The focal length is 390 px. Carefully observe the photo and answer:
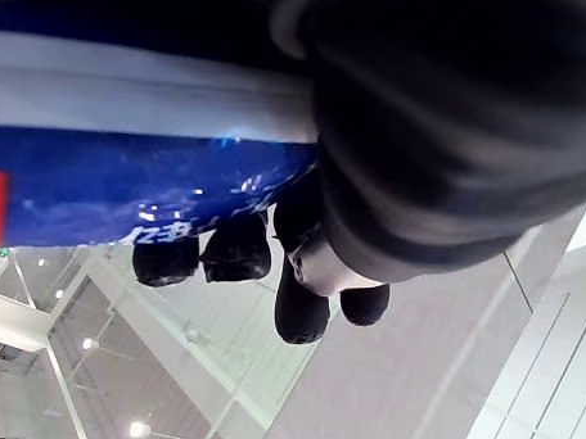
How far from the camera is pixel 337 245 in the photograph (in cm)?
8.3

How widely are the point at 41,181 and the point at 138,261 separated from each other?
0.068 meters

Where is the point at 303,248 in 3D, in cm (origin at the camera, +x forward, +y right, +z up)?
(10.5, 0.3, -0.8)

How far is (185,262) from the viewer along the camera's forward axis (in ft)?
0.415

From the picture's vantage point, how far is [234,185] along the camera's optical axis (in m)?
0.084

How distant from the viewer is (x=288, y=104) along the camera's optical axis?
0.080 metres

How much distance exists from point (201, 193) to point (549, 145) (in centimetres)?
6.1

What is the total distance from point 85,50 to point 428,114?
5.2 centimetres

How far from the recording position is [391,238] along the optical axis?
7.3cm

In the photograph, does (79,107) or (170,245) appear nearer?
(79,107)

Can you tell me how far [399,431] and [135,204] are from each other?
1096 millimetres

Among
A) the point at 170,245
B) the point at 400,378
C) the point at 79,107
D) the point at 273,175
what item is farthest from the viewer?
the point at 400,378

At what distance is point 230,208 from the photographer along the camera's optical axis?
0.293ft

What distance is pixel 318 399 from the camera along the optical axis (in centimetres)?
88.8

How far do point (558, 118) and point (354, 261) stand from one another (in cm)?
4.3

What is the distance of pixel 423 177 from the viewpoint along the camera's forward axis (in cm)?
6.4

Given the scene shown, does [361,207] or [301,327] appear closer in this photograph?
[361,207]

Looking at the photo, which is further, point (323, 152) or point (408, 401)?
point (408, 401)

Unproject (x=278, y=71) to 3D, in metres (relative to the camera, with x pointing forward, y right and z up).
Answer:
(0.075, -0.003, 0.027)

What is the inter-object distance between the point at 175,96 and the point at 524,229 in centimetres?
7.1

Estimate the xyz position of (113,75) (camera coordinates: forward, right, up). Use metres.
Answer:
(0.064, -0.028, 0.023)

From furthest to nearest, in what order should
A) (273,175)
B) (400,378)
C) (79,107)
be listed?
(400,378)
(273,175)
(79,107)

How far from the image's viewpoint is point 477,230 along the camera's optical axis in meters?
0.073
